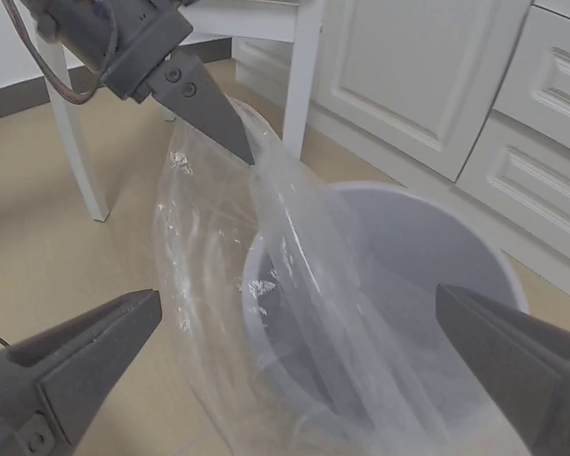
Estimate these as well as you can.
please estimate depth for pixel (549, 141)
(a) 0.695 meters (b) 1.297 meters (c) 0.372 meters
c
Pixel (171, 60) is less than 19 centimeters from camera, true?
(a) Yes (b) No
a
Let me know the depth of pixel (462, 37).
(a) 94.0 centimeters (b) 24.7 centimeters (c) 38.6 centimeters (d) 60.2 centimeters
c
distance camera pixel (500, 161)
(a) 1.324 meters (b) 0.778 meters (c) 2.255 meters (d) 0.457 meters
d
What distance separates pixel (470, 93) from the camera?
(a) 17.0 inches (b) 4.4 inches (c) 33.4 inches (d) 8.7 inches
a
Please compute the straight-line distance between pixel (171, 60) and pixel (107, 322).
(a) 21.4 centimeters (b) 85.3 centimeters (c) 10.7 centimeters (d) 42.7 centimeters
c
